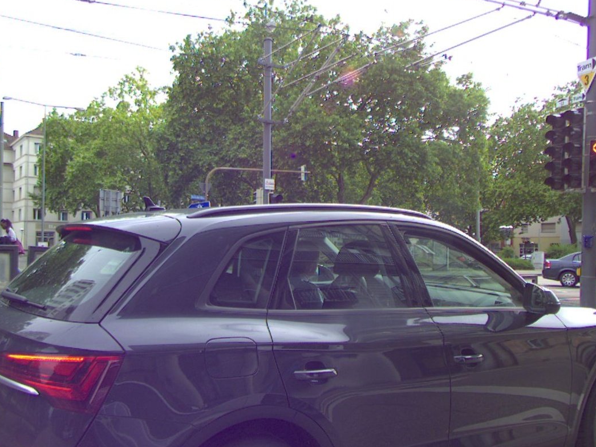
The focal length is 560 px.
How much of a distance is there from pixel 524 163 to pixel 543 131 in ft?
242

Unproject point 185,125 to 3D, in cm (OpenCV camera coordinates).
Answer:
(-1028, -854, 5001)

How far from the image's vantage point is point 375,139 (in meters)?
38.2

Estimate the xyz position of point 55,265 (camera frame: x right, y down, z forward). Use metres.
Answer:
(-1.33, 0.22, 2.93)

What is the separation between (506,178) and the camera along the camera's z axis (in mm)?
77685

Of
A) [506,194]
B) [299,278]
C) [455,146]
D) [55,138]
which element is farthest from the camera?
[506,194]

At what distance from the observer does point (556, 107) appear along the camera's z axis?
36.4 ft

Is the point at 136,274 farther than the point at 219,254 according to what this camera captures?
No

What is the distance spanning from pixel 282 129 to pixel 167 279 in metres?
35.7

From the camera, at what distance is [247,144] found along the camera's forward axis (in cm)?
4262

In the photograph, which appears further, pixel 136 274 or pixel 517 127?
pixel 517 127

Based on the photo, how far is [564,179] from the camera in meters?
10.7

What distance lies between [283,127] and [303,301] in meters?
35.2

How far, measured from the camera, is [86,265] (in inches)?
114

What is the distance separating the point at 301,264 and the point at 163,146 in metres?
42.1

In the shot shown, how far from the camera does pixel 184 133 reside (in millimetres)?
44711

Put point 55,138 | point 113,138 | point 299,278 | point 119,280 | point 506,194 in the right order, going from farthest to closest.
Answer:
point 506,194, point 55,138, point 113,138, point 299,278, point 119,280

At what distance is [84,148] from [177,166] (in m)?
19.7

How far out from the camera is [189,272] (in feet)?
7.00

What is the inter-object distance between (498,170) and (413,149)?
151ft

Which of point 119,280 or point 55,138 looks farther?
point 55,138

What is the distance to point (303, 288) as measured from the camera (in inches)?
144

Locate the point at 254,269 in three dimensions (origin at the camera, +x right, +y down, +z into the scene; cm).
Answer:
(-19, 19, 239)
